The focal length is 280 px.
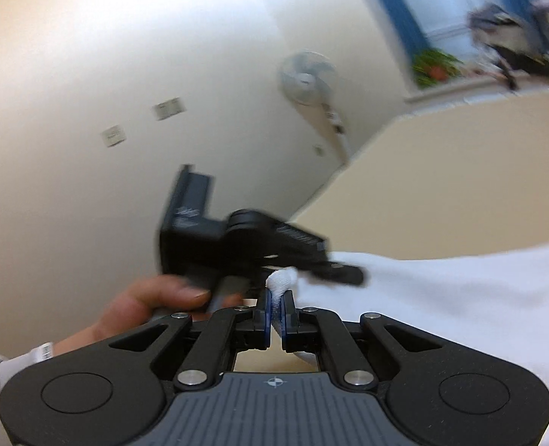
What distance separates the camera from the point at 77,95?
1.298 m

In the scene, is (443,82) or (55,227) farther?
(443,82)

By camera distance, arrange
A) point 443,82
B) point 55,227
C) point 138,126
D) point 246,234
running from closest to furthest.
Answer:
1. point 246,234
2. point 55,227
3. point 138,126
4. point 443,82

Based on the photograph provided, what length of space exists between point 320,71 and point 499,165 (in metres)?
1.798

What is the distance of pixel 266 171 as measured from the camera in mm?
2164

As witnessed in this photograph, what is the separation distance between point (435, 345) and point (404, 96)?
8.155 feet

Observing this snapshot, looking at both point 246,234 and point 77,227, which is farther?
point 77,227

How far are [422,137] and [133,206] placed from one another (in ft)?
5.222

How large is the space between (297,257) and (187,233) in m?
0.099

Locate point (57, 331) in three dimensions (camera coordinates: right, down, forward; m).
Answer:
(-1.264, 0.614, 1.207)

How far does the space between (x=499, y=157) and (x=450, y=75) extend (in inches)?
78.83

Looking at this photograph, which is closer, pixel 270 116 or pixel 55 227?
pixel 55 227

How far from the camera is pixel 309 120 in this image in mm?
2470

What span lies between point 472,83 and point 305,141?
1.550 meters

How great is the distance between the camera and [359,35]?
6.359 ft

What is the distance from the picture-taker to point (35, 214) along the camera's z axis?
118.4cm

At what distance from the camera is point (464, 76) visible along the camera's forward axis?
187.5cm

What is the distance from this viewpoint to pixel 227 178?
1.950 m

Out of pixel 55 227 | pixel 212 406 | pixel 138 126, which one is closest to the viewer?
pixel 212 406

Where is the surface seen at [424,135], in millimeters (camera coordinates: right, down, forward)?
(684, -406, 1132)

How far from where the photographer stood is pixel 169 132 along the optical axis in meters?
1.700

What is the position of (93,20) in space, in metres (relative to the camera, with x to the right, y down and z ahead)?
(-1.212, -1.365, 1.249)

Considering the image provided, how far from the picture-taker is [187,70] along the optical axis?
174.7 centimetres
